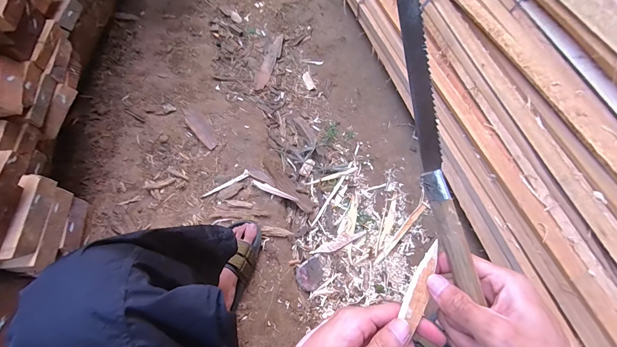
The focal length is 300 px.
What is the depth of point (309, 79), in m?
1.073
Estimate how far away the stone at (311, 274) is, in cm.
78.3
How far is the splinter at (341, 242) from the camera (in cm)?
81.2
